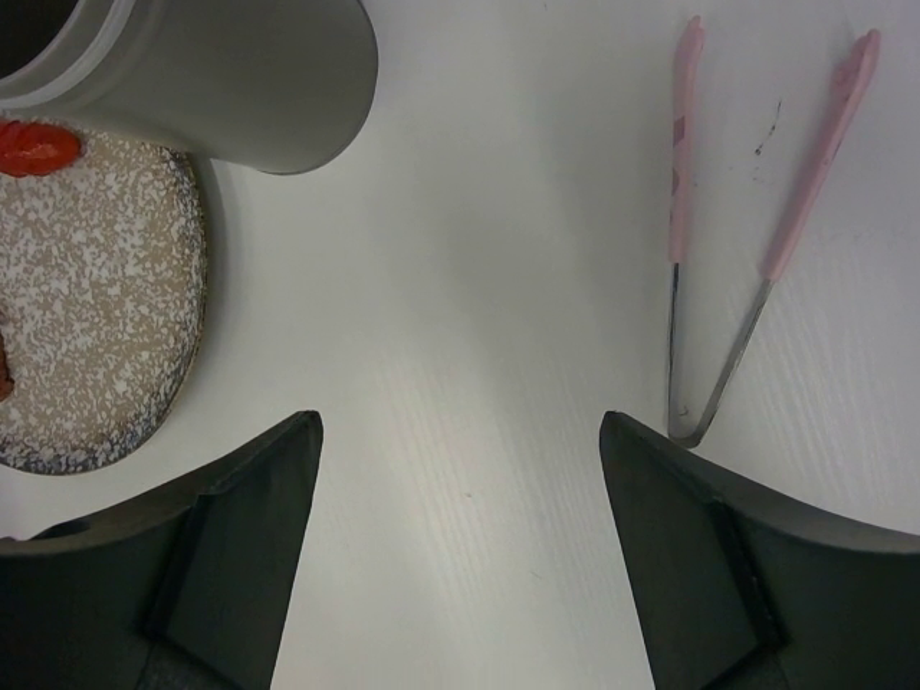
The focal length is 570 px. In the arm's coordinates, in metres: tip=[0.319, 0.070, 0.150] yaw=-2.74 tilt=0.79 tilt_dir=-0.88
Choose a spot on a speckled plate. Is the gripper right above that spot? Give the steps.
Speckled plate: pixel (104, 262)
Going straight down, the gripper lands at: (539, 358)
Error right in the picture ≈ -0.256 m
Error up in the picture ≈ 0.051 m
Picture right, in the arm's axes = (cos(yaw), sin(yaw)) = (cos(-2.74), sin(-2.74)) = (-0.920, -0.391)
Picture up, in the arm's axes = (-sin(yaw), cos(yaw)) = (0.391, -0.920)
Move = error right · picture right + error up · picture up = -0.256 · (-0.920, -0.391) + 0.051 · (0.391, -0.920) = (0.255, 0.053) m
Target = tip + move = (0.319, 0.070) + (0.255, 0.053) = (0.574, 0.123) m
Length of the move = √(0.255² + 0.053²) = 0.260 m
Lined up (within 0.02 m)? 0.260 ≥ 0.02, so no
